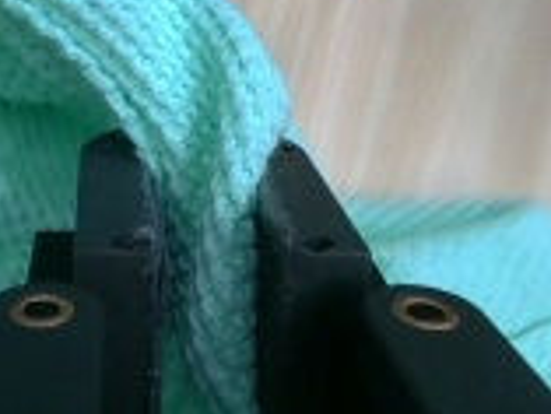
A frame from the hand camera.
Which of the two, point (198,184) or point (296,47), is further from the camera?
point (296,47)
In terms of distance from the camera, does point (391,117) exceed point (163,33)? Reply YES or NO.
YES
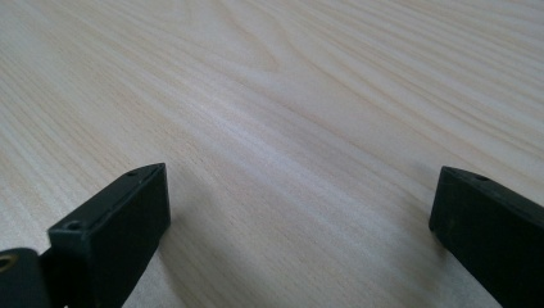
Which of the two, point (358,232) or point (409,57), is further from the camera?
point (409,57)
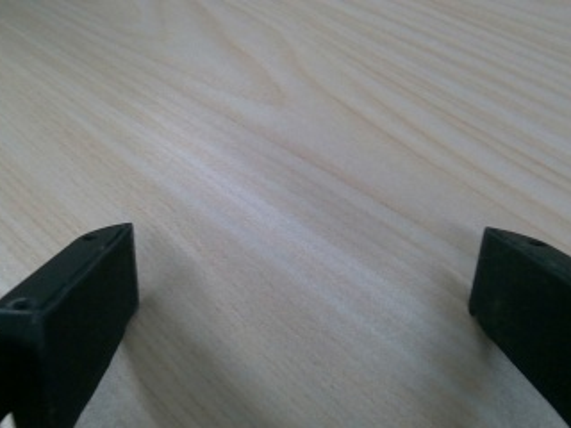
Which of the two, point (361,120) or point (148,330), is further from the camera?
point (361,120)
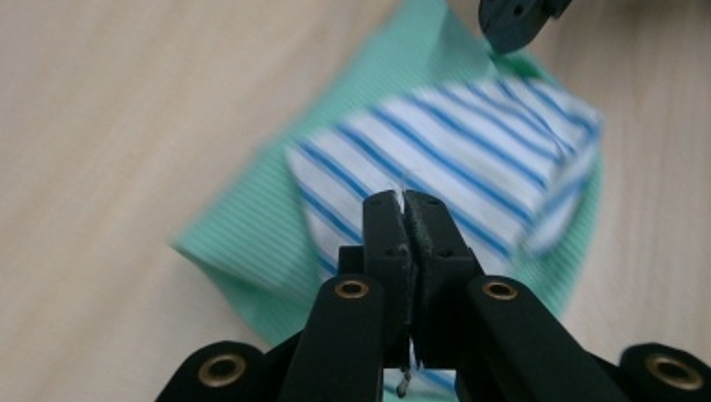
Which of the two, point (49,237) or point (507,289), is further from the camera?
point (49,237)
